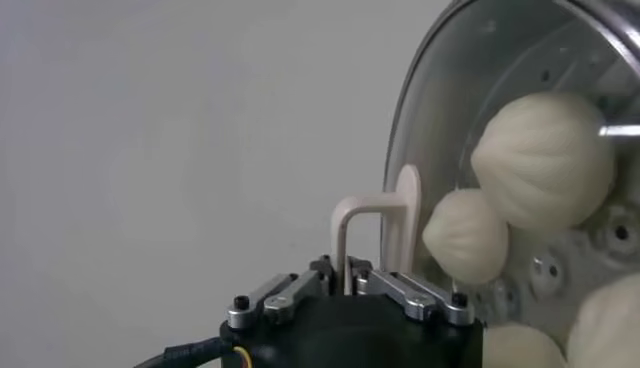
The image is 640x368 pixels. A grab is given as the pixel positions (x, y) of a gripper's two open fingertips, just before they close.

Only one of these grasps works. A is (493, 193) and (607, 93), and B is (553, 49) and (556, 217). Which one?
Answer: A

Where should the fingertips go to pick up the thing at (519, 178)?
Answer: [[529, 87], [535, 242]]

